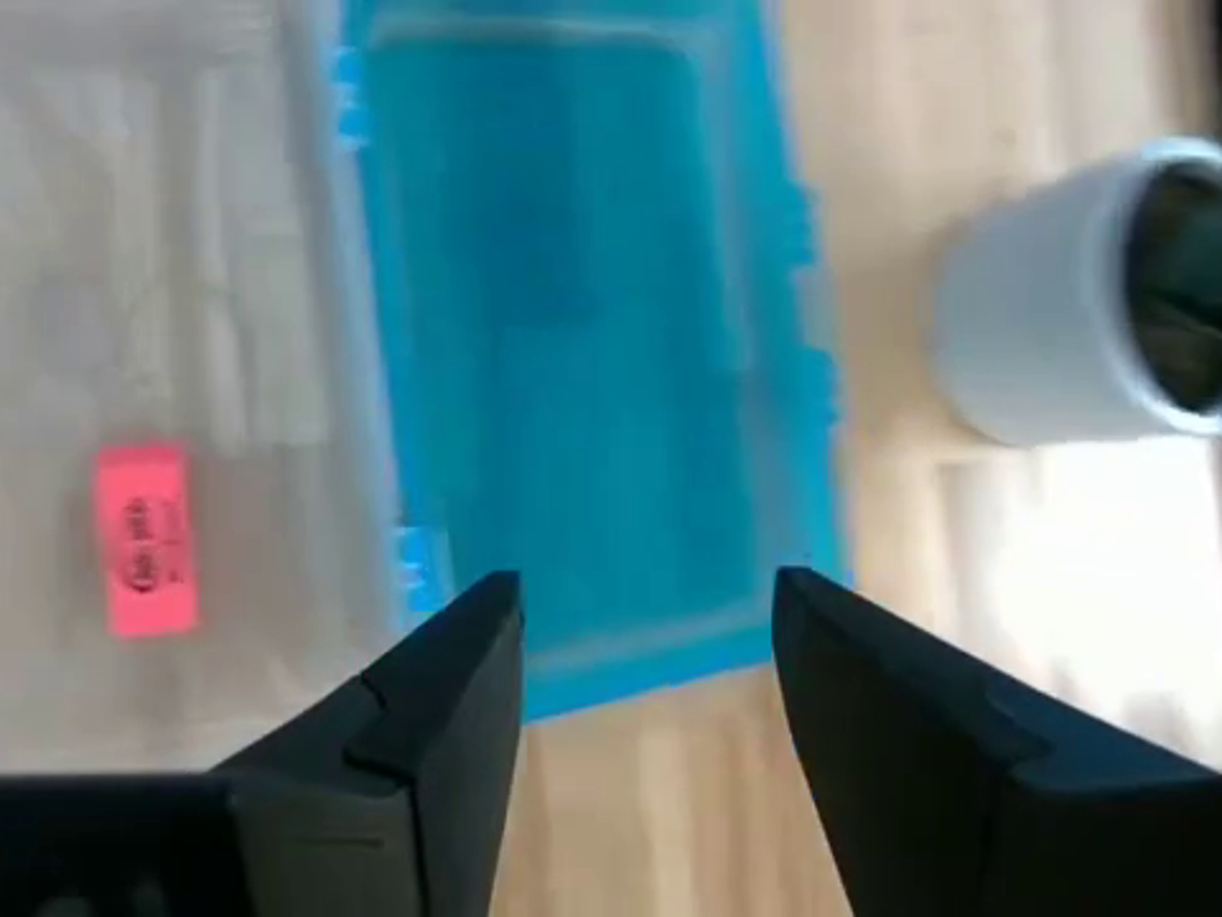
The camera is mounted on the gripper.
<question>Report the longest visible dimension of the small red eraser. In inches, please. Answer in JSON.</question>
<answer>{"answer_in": 2.0}</answer>
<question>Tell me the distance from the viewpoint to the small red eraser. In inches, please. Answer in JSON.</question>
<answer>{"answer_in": 8.5}</answer>
